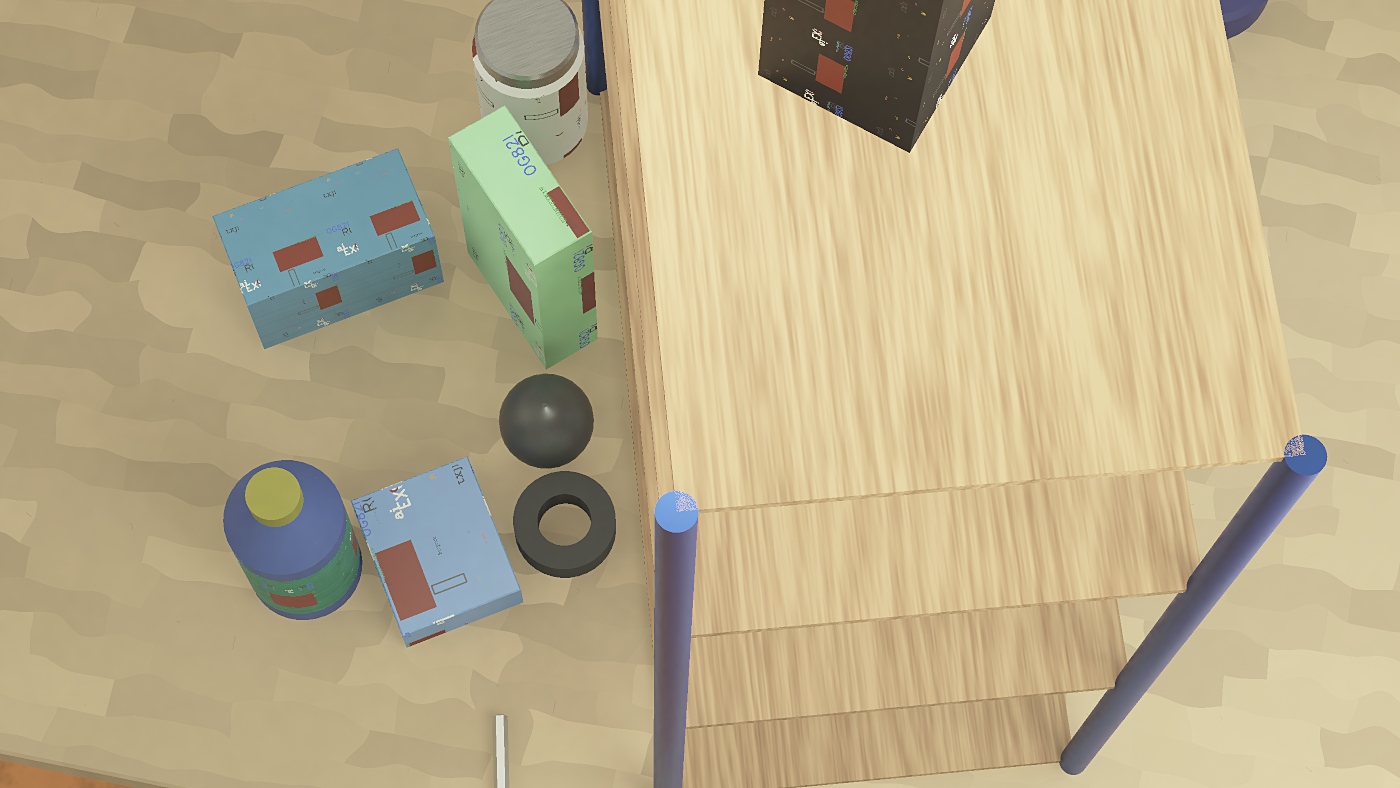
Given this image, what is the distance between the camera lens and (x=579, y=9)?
1651 millimetres

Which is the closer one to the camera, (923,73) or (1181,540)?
(923,73)

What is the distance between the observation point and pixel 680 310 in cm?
97.5

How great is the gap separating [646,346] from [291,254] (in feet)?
1.342

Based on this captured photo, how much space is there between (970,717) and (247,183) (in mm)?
559

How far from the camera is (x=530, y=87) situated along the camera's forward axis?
4.950 ft

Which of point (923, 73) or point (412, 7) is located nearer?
point (923, 73)

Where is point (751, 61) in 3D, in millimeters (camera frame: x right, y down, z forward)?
(20, -132, 1012)

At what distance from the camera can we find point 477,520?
4.927 ft

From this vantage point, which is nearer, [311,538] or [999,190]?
[999,190]

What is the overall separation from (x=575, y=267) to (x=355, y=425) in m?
0.195

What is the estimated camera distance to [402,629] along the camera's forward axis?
147.9 centimetres

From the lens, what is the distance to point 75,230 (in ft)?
5.223

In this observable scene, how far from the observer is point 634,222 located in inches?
46.84

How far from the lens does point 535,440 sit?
1499mm

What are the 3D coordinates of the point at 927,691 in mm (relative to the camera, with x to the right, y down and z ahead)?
(117, 152, 1306)

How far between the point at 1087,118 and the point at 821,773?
582mm
